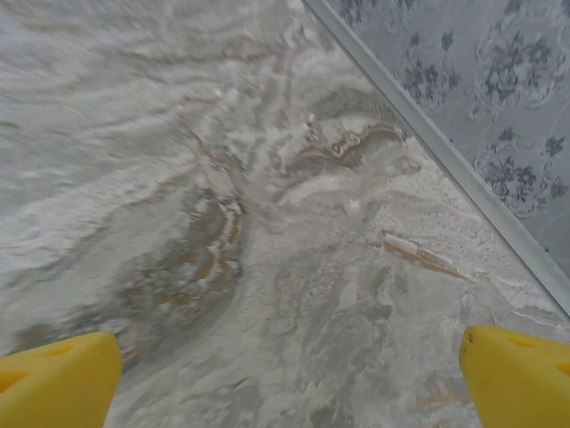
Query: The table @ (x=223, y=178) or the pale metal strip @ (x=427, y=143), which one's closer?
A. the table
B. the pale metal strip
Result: A.
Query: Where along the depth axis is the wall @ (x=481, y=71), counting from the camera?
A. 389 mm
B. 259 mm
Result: B.
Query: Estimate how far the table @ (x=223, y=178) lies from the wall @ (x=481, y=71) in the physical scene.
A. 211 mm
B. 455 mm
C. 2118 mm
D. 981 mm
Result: A.
